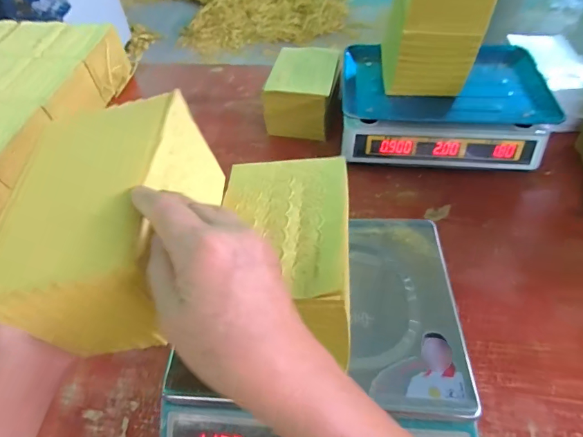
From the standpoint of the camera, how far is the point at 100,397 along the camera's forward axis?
0.475 m

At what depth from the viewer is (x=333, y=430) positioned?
0.195m

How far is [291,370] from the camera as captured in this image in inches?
7.80

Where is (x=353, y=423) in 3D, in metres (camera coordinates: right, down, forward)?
(0.031, 0.104, 0.205)

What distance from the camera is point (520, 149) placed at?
2.152ft

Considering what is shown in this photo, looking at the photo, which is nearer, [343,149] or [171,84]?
[343,149]

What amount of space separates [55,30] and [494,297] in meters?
1.030

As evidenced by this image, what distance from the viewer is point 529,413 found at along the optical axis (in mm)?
460

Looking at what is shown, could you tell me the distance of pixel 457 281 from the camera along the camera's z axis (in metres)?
0.577

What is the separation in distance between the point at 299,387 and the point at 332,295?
0.381 feet

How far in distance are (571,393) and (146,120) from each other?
1.744 ft

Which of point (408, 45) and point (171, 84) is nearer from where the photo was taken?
point (408, 45)

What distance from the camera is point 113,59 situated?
0.882 meters

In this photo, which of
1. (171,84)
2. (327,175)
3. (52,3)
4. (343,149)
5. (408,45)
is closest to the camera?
(327,175)

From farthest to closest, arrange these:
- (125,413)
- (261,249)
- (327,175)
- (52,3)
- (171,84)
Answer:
(52,3) > (171,84) > (125,413) > (327,175) > (261,249)

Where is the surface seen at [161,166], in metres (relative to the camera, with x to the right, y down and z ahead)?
(-0.097, -0.039, 0.292)

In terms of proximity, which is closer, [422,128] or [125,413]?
[125,413]

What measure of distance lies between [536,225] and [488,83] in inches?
10.53

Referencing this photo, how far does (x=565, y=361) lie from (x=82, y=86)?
0.935m

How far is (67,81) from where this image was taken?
77.8 centimetres

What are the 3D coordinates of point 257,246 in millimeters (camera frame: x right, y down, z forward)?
(-20, 16, 225)

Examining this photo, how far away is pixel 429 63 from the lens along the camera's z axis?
0.650m

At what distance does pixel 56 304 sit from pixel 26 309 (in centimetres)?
1.9
